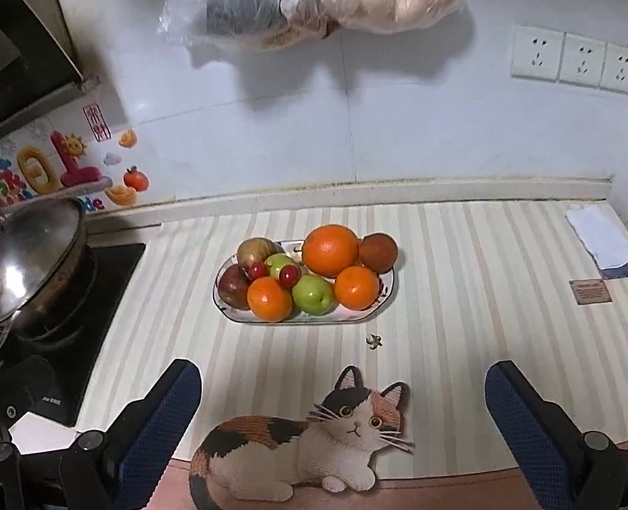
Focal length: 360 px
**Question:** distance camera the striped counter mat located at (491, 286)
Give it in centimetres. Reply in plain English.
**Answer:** The range from the camera to the striped counter mat located at (491, 286) is 50 cm.

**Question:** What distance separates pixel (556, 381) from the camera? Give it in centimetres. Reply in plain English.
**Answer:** The estimated depth of pixel (556, 381) from the camera is 38 cm.

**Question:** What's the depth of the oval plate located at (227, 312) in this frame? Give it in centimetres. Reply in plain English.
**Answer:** Along the camera's viewing axis, the oval plate located at (227, 312) is 52 cm out.

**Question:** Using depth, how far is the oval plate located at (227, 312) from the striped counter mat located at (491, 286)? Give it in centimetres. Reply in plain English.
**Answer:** The Euclidean distance from the oval plate located at (227, 312) to the striped counter mat located at (491, 286) measures 40 cm.

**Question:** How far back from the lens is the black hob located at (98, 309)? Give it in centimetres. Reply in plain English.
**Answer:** The estimated depth of the black hob located at (98, 309) from the camera is 59 cm.

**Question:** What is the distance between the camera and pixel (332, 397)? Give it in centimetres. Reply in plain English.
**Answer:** From the viewpoint of this photo, pixel (332, 397) is 43 cm away.

